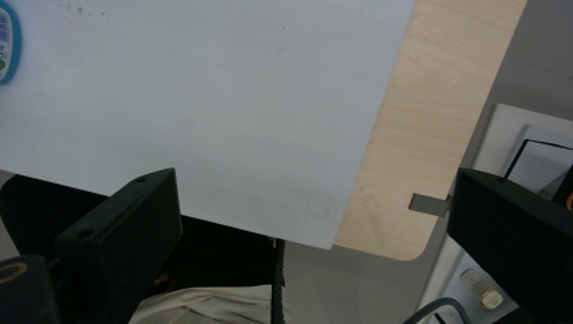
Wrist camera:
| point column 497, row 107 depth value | 1139 millimetres. |
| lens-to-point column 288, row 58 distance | 338 millimetres. |
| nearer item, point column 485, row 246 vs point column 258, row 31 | Point column 485, row 246. |
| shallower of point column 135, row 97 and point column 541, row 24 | Point column 135, row 97. |
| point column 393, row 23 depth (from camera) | 329 millimetres. |
